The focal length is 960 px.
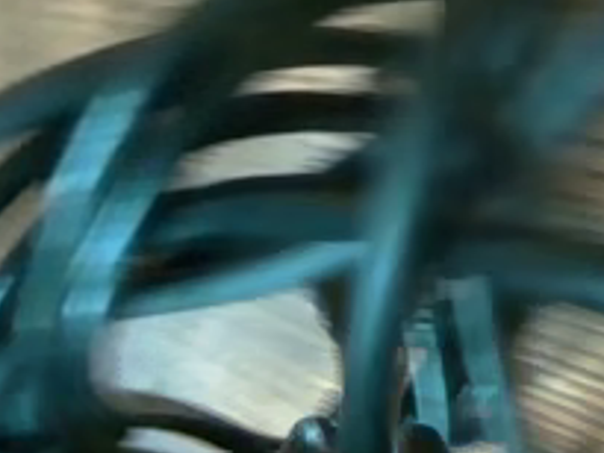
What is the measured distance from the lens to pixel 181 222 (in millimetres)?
126

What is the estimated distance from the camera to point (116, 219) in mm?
125

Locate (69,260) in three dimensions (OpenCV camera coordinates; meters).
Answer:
(-0.029, 0.004, 0.125)

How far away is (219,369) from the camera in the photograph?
29.0 cm

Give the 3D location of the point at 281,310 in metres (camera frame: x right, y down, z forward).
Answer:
(-0.004, 0.020, 0.244)

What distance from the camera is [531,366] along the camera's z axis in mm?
179

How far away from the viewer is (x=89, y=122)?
12.5cm

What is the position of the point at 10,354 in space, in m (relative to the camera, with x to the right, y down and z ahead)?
(-0.037, 0.016, 0.130)

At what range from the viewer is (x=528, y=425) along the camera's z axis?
0.19 m

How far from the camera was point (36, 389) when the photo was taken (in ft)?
0.42

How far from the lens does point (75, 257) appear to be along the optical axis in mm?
125

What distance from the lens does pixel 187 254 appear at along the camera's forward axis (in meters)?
0.13
